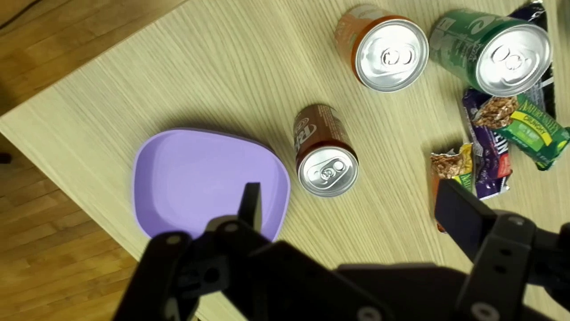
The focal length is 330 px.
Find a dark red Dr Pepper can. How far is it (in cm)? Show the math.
Pixel: (327, 151)
Endpoints: (295, 163), (348, 138)
Size in the image = sqrt((348 - 295)^2 + (163 - 138)^2) = 59 px
Real size ≈ 5.3 cm
Distance from the camera = focal length * real size / size in the image = 330 * 5.3 / 59 = 29.6 cm
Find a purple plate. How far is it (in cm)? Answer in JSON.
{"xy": [196, 179], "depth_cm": 41.0}
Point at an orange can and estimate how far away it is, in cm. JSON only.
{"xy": [384, 48], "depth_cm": 24.0}
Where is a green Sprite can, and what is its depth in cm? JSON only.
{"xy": [490, 51], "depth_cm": 24.2}
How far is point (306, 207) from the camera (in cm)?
43.7
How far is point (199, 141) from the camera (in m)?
0.383
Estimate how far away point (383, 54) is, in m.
0.241
